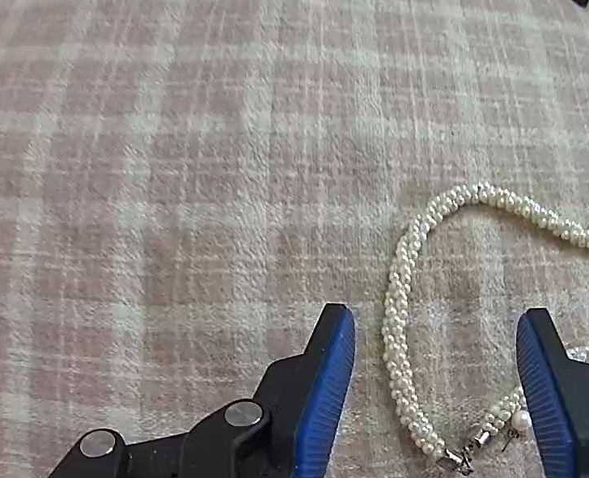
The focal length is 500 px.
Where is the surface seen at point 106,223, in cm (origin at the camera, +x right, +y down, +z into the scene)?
(-7.6, -0.5, 19.1)

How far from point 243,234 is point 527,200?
118mm

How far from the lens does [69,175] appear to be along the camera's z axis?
196 millimetres

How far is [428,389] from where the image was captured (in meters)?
0.18

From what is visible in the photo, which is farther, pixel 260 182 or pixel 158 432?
pixel 260 182

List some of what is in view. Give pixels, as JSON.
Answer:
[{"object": "twisted white pearl necklace", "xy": [398, 315]}]

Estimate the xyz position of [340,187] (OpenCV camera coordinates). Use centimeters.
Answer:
(1.8, -2.1, 20.0)

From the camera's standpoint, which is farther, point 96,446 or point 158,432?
point 158,432

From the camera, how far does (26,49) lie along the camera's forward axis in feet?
0.71

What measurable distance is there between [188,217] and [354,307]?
7.3cm

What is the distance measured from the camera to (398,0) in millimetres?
237

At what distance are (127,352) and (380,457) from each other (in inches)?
3.90

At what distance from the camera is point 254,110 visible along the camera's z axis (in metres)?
0.21

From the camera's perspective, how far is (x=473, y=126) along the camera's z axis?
0.696 ft

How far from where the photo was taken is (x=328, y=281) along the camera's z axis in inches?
7.40

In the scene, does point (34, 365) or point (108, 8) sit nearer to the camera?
point (34, 365)

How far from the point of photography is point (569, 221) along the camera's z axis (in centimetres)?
19.9
